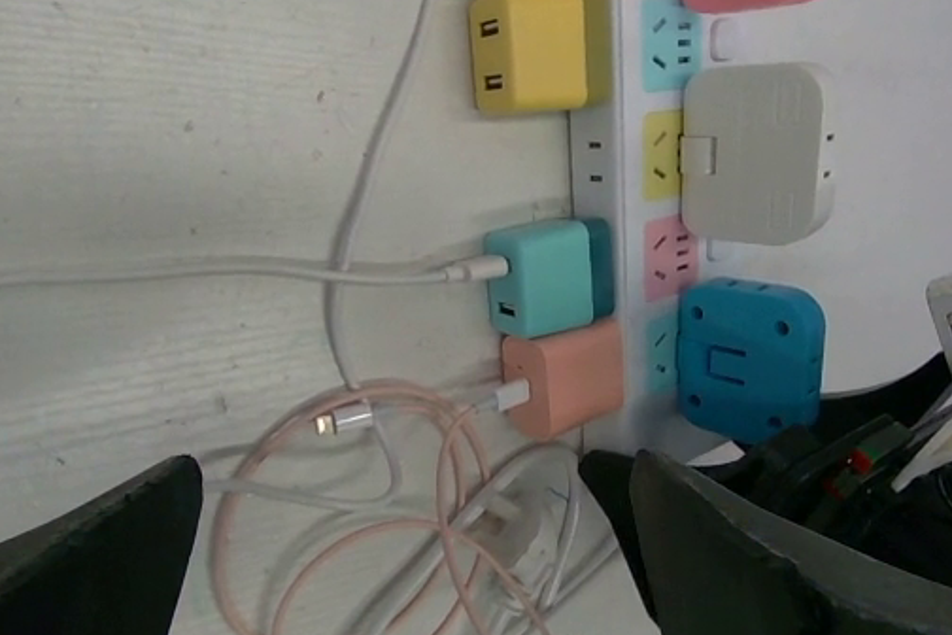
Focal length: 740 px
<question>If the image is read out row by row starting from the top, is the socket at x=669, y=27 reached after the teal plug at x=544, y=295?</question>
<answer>No</answer>
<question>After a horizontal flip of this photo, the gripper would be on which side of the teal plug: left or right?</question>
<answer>Right</answer>
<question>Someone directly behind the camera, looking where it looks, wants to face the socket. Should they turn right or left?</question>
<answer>Right</answer>
